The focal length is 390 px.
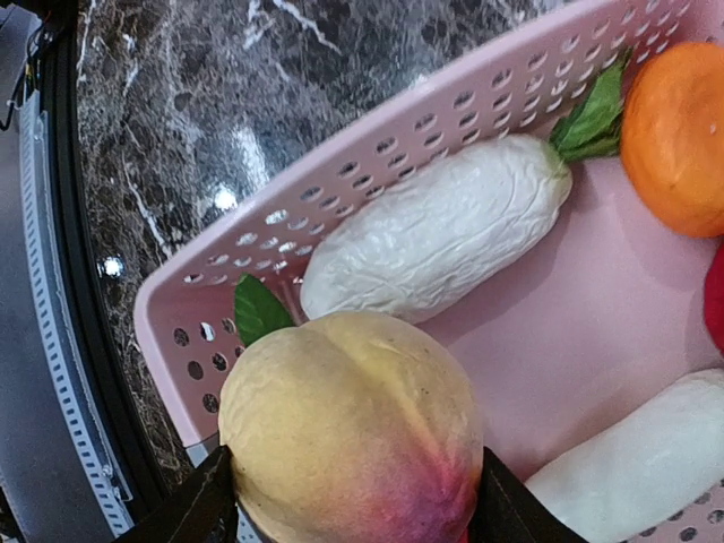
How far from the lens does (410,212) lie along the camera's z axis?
0.451 ft

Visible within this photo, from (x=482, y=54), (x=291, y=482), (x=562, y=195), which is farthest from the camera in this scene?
(x=562, y=195)

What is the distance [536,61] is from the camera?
4.17 inches

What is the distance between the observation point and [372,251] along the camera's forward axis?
142 millimetres

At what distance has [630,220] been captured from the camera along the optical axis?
0.151m

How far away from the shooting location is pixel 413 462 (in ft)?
0.240

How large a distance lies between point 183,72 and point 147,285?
188 mm

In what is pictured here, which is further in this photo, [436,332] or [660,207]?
[436,332]

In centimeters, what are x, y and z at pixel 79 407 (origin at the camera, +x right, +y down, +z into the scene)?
(-24.7, 12.3, 27.8)

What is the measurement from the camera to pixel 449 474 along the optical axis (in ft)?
0.242

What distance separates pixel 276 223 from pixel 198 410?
7.8cm

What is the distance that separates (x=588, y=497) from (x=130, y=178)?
0.337 meters

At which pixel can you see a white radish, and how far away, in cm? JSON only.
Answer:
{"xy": [442, 232], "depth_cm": 13.3}

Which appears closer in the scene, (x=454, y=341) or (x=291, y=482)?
(x=291, y=482)

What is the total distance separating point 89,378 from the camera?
0.272 meters

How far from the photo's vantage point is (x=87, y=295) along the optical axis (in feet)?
0.891

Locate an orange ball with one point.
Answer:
[679, 136]

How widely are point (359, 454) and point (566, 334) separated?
133mm

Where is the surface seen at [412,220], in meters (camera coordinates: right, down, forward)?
(0.022, -0.019, 0.136)
